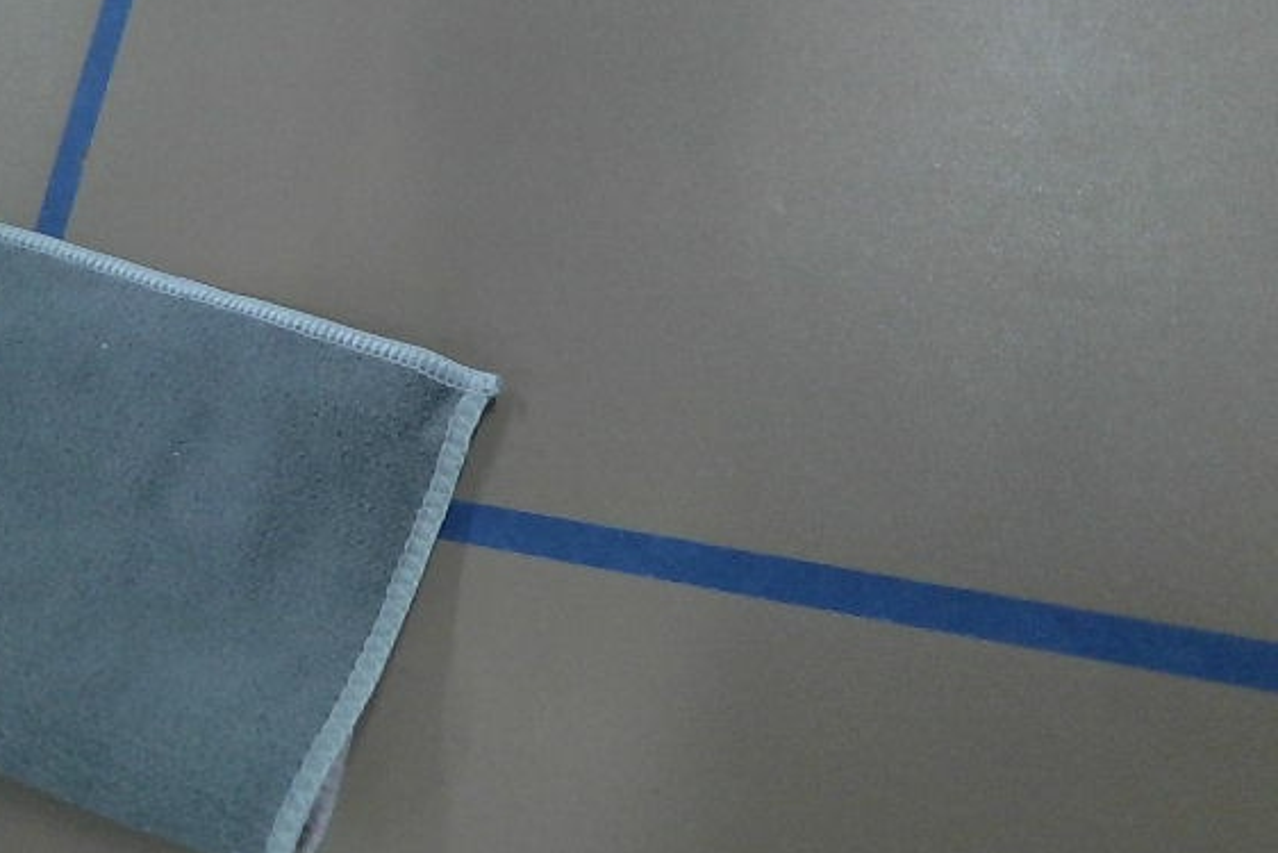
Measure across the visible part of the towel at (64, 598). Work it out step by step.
Physical size ~ 13.1 cm
Endpoints: (11, 775), (162, 274)
Size in the image = sqrt((162 - 11)**2 + (775 - 274)**2) = 523 px
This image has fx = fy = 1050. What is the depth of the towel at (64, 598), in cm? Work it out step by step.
Distance = focal length * physical size / size in the image = 1050 * 13.1 / 523 = 26.3 cm
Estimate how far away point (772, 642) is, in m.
0.236
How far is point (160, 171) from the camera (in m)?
0.302
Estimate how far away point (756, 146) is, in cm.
26.8
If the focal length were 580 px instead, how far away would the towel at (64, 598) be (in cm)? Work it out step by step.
Distance = focal length * physical size / size in the image = 580 * 13.1 / 523 = 14.5 cm
